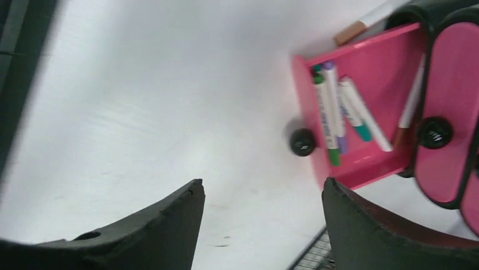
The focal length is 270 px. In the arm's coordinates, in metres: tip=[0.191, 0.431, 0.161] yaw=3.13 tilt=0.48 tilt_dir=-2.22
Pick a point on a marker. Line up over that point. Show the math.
Marker: pixel (350, 92)
Where the gripper would land: (222, 106)
Gap right in the picture: about 0.128 m
Gap up in the picture: about 0.009 m
Picture right, in the arm's axes = (cos(yaw), sin(yaw)) = (cos(3.13), sin(3.13)) = (-1.000, 0.012)
Picture up, in the arm's axes = (-sin(yaw), cos(yaw)) = (-0.012, -1.000)
Move = gap right * picture right + gap up * picture up = 0.128 * (-1.000, 0.012) + 0.009 * (-0.012, -1.000) = (-0.128, -0.007) m
Goal = tip + move = (0.191, 0.431) + (-0.128, -0.007) = (0.063, 0.424) m
Distance to move = sqrt((-0.128)^2 + (-0.007)^2) = 0.128 m
Lined up before moving (within 0.02 m)? 0.128 >= 0.02, so no
